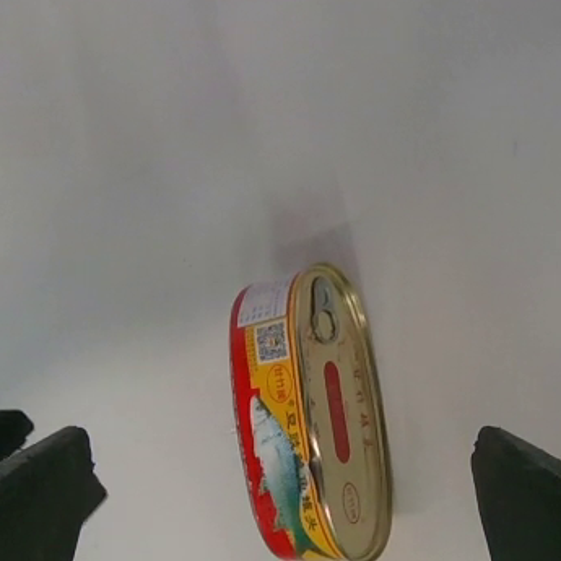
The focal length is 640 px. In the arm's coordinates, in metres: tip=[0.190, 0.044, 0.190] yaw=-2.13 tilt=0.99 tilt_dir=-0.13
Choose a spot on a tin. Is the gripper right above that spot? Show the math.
Tin: at (306, 394)
Going straight down, the gripper lands at: (481, 390)
Offset right in the image ≈ -0.060 m
Offset up in the image ≈ 0.000 m
Image right, in the arm's axes = (cos(yaw), sin(yaw)) = (cos(-2.13), sin(-2.13)) = (-0.531, -0.848)
Image up, in the arm's axes = (-sin(yaw), cos(yaw)) = (0.848, -0.531)
Move = offset right × image right + offset up × image up = -0.060 × (-0.531, -0.848) + 0.000 × (0.848, -0.531) = (0.032, 0.051) m
New position = tip + move = (0.190, 0.044) + (0.032, 0.051) = (0.222, 0.095) m
Distance to move = √(0.032² + 0.051²) = 0.060 m
Lined up (within 0.02 m)? 0.060 ≥ 0.02, so no
